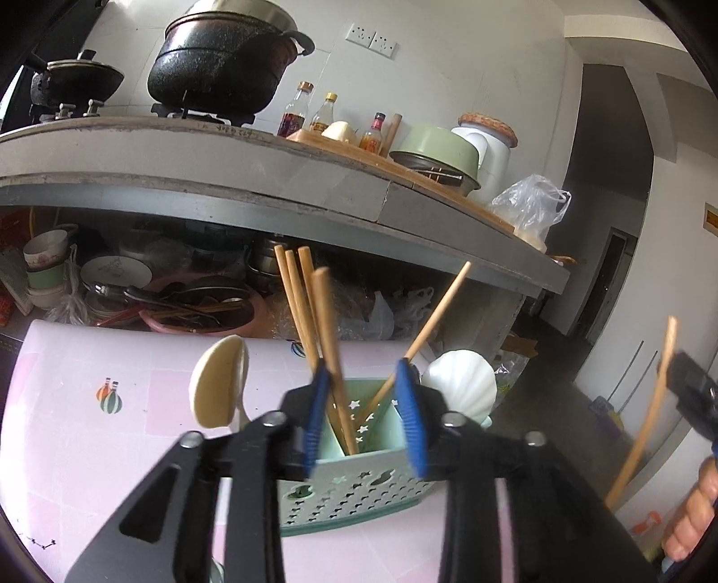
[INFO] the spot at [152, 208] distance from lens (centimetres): 26.0
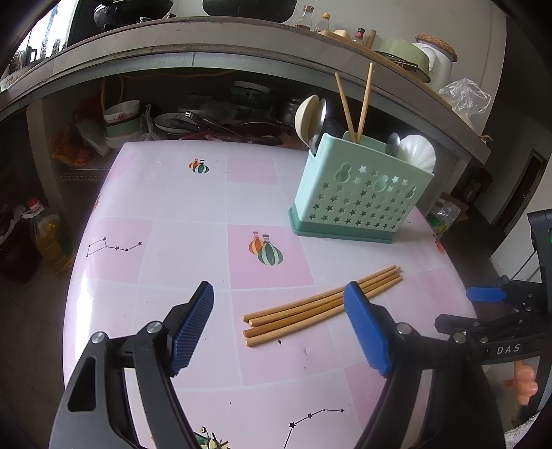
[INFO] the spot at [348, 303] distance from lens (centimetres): 10.8
